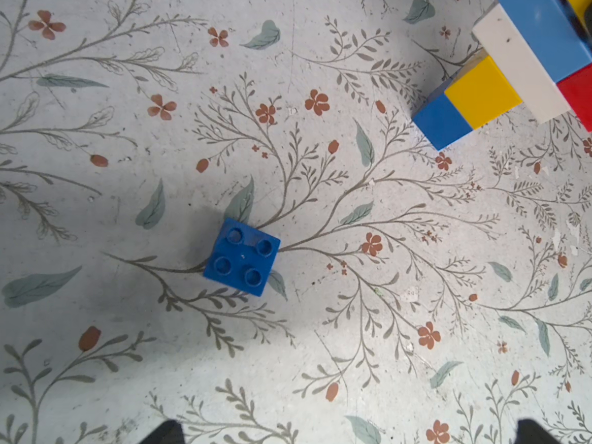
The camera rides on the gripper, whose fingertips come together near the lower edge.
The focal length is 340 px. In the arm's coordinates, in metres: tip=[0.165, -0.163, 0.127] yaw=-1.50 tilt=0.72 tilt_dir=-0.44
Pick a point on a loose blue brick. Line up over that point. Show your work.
Loose blue brick: at (243, 257)
Going straight down, the gripper lands at: (267, 363)
Error right in the picture ≈ -0.019 m
Error up in the picture ≈ 0.054 m
Picture right, in the arm's axes = (cos(yaw), sin(yaw)) = (cos(-1.50), sin(-1.50)) = (0.071, -0.997)
Picture up, in the arm's axes = (-sin(yaw), cos(yaw)) = (0.997, 0.071)
Move = error right · picture right + error up · picture up = -0.019 · (0.071, -0.997) + 0.054 · (0.997, 0.071) = (0.052, 0.023) m
New position = tip + move = (0.165, -0.163) + (0.052, 0.023) = (0.217, -0.140) m
Length of the move = √(0.052² + 0.023²) = 0.057 m
Lined up to begin with (within 0.02 m)? 0.057 ≥ 0.02, so no
